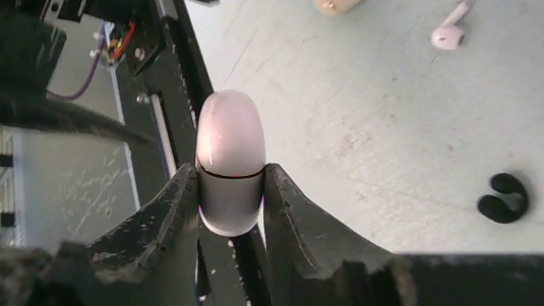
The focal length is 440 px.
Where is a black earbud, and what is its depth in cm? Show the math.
Position in the image: (503, 208)
Edge pixels: (495, 221), (518, 179)
Size in pixels = √((518 − 495)² + (221 − 179)²) = 48 px
Actual size ≈ 2.6 cm
Depth = focal length × actual size / size in pixels = 440 × 2.6 / 48 = 23.8 cm
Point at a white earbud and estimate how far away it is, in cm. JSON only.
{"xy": [446, 37], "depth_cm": 26.9}
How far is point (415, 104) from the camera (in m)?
0.288
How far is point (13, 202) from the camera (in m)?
0.803
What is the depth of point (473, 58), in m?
0.266
